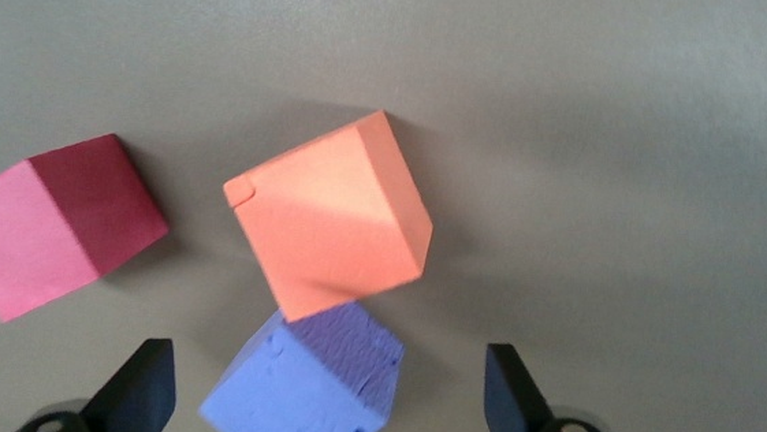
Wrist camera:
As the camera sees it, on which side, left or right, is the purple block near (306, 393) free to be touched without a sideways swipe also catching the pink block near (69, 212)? Right
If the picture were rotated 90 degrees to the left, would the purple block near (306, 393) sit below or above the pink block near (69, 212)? Above
